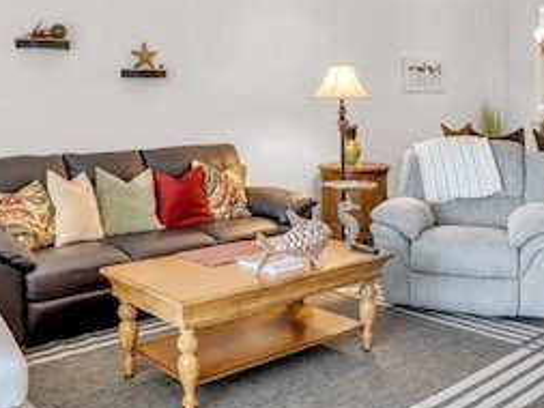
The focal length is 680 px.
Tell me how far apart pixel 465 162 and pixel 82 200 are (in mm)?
2361

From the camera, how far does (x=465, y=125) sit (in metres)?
6.91

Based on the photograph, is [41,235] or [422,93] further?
[422,93]

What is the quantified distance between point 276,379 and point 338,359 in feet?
1.18

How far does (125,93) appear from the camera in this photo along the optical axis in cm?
477

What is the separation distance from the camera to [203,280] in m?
3.05

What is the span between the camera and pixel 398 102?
6.68 metres

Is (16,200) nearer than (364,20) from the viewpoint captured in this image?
Yes

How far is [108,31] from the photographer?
4.64 metres

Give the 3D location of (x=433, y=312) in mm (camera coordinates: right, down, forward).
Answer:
(922, 600, 4047)

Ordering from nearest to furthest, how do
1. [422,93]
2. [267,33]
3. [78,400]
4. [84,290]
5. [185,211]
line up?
[78,400]
[84,290]
[185,211]
[267,33]
[422,93]

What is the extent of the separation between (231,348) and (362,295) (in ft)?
2.31

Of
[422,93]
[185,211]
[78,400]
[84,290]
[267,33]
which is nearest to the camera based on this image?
[78,400]

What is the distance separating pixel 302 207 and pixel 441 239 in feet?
3.55

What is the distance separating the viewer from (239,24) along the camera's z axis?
5317 millimetres

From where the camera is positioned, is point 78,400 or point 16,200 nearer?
point 78,400

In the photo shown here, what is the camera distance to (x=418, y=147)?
14.5 ft

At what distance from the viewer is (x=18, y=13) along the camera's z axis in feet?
13.9

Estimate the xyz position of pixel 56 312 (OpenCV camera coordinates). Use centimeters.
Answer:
(-111, 54, 363)

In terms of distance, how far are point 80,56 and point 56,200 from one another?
111 cm

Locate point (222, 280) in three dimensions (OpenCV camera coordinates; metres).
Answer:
(-0.22, 0.32, 3.05)

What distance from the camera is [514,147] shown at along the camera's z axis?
4.34 metres

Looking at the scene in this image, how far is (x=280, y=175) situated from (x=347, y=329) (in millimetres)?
2563
